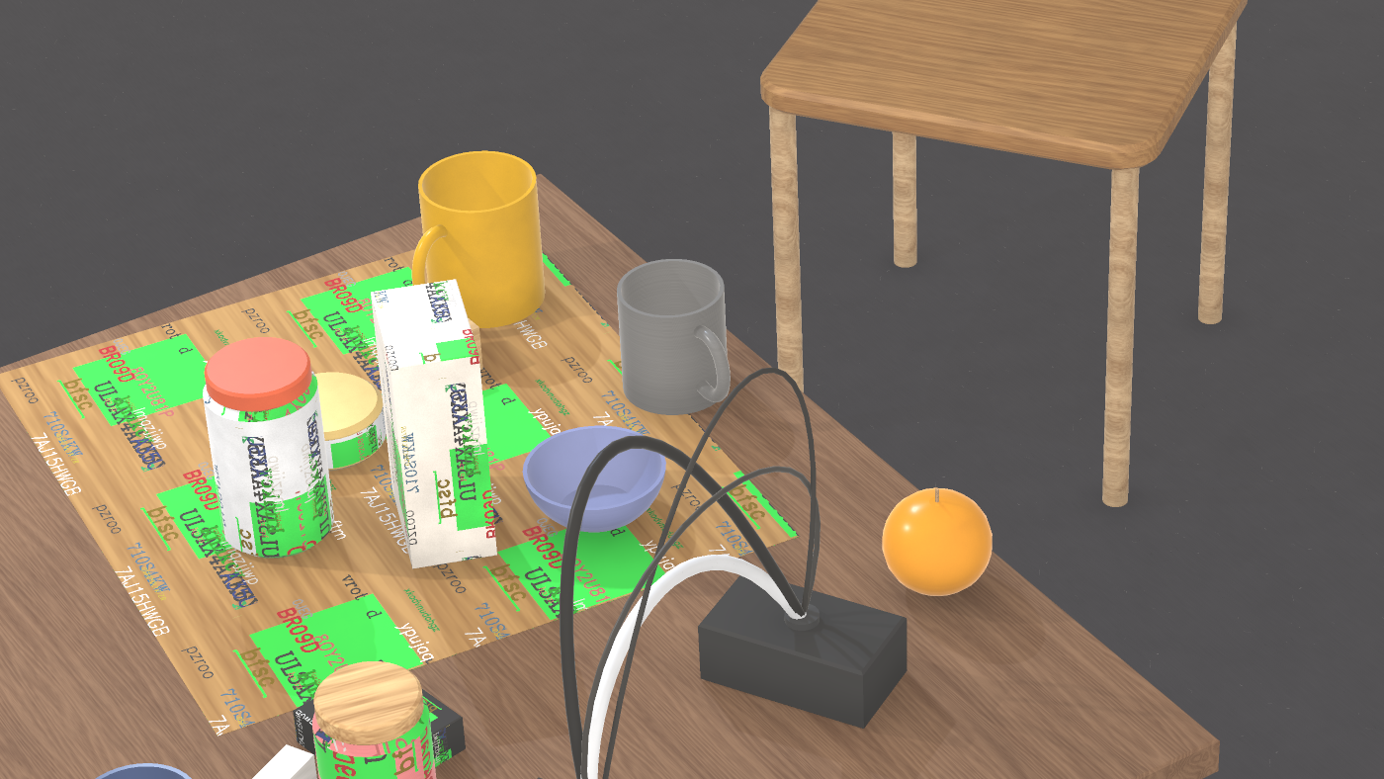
Seen from the camera, point 726,348 lies further off than the jar at 373,725 by about 0.51 metres.
The scene depth at the bowl at 612,488 is 2.60 metres.
The distance between the lens and point 1168,442 is 4.05 metres.
The range from the camera to point 526,628 is 2.48 metres.
The mug at 673,336 lies at roughly 2.64 metres from the camera.
Point 684,371 sits 2.66 metres from the camera.
